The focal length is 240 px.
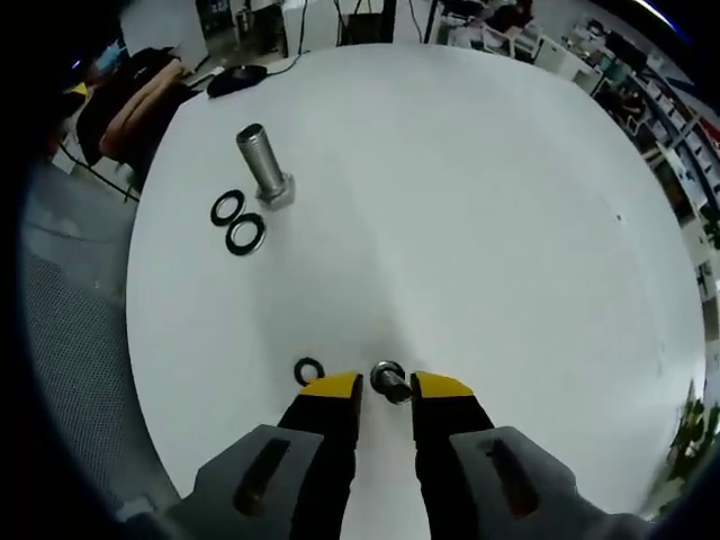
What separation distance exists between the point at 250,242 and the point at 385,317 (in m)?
0.113

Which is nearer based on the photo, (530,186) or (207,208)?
(207,208)

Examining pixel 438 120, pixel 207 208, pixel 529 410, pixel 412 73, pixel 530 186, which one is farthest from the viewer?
pixel 412 73

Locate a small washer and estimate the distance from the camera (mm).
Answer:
[298,370], 134 mm

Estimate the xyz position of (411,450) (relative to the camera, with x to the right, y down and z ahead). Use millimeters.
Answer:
(23, 114, 117)

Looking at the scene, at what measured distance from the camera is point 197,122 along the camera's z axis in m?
0.226

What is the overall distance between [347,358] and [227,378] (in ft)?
0.285

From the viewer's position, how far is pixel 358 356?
138 mm

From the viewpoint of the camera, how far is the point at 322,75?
25.4cm

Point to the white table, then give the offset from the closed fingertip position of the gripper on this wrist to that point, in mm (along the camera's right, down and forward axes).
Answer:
[450,203], offset (48, -108, 51)

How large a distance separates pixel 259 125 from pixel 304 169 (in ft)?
0.238

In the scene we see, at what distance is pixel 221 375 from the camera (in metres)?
0.128

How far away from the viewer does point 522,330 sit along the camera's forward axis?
145 millimetres

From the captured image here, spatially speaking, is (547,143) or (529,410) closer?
(529,410)

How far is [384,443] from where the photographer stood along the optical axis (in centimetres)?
11.9

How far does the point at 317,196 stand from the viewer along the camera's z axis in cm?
17.6

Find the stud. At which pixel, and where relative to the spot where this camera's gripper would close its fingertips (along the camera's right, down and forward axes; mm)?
(262, 164), offset (-85, -123, 5)

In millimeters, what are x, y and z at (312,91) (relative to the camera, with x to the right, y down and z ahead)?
(-81, -227, 236)

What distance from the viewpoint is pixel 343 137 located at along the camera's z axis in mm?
201

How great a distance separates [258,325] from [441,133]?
23.8 cm
